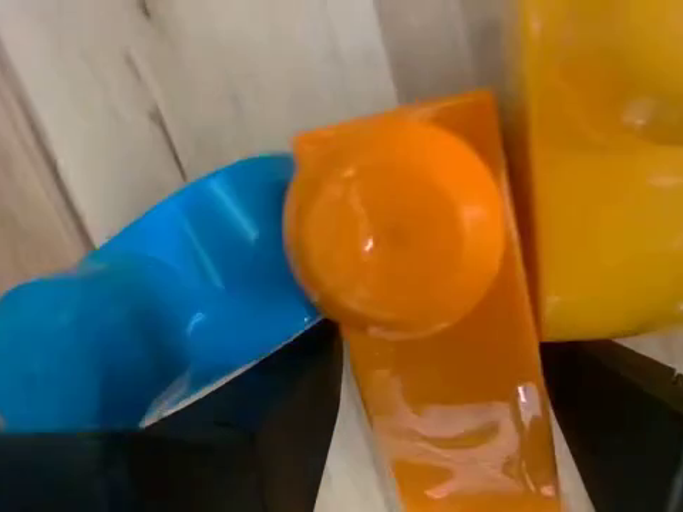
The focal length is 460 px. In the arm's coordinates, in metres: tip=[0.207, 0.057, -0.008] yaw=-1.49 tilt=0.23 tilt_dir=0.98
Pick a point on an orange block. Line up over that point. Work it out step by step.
Orange block: pixel (403, 239)
Going straight down, the gripper lands at: (448, 335)
Gap right in the image ≈ -0.005 m
Gap up in the image ≈ 0.028 m
Image right, in the arm's axes = (cos(yaw), sin(yaw)) = (cos(-1.49), sin(-1.49)) = (0.081, -0.997)
Image up, in the arm's axes = (-sin(yaw), cos(yaw)) = (0.997, 0.081)
Move = gap right * image right + gap up * image up = -0.005 * (0.081, -0.997) + 0.028 * (0.997, 0.081) = (0.028, 0.007) m
Target = tip + move = (0.207, 0.057) + (0.028, 0.007) = (0.235, 0.064) m
Distance to move = sqrt(0.028^2 + 0.007^2) = 0.029 m
Lined up to begin with (within 0.02 m)? 0.029 >= 0.02, so no
